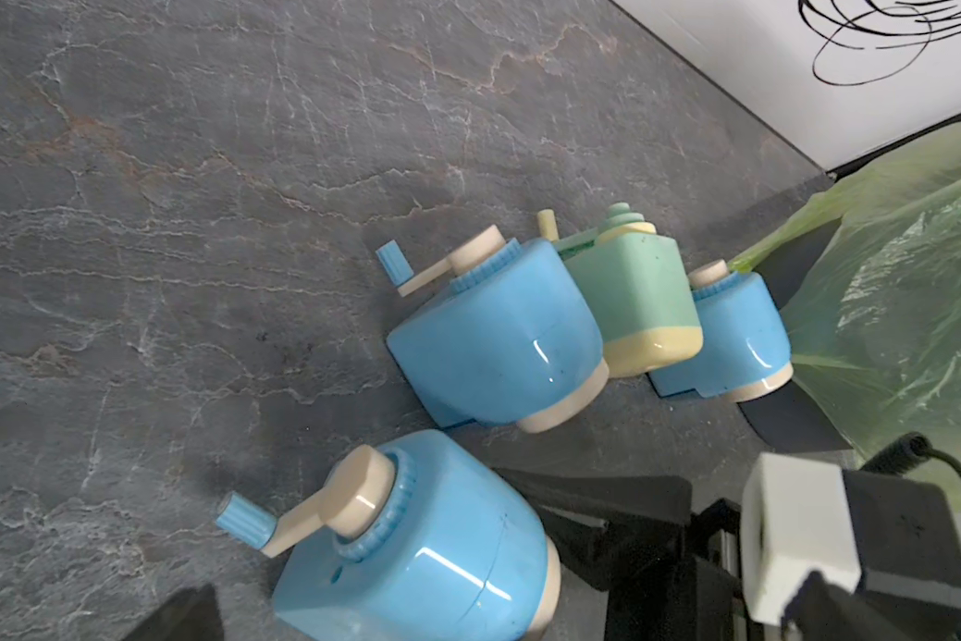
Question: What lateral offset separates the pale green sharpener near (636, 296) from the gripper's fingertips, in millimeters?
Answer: right by 67 mm

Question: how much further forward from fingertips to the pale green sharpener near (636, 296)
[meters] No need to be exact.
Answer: 0.21 m

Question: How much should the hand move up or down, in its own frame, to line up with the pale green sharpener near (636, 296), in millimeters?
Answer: down by 69 mm

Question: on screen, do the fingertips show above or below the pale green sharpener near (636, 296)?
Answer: below

